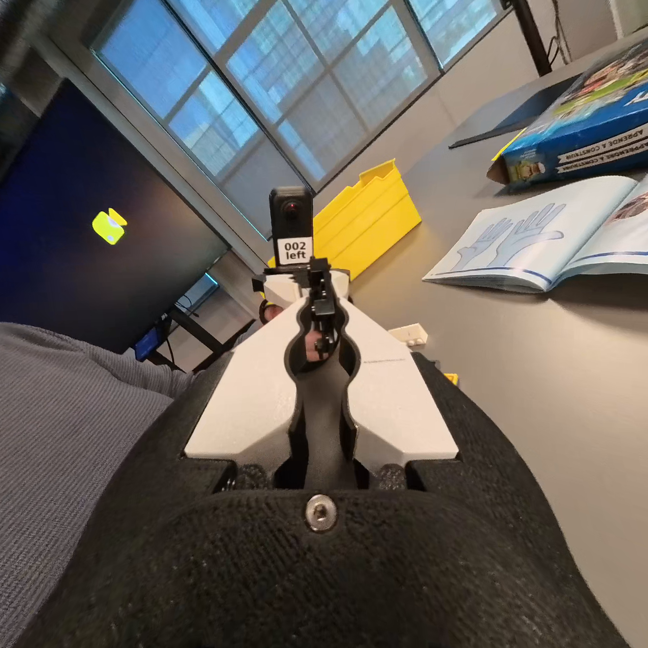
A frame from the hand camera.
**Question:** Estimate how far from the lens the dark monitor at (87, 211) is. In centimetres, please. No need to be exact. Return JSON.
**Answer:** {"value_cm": 142}

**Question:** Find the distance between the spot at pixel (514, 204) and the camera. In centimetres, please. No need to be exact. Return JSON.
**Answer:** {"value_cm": 27}

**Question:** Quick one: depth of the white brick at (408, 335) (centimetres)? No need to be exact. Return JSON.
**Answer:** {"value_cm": 24}

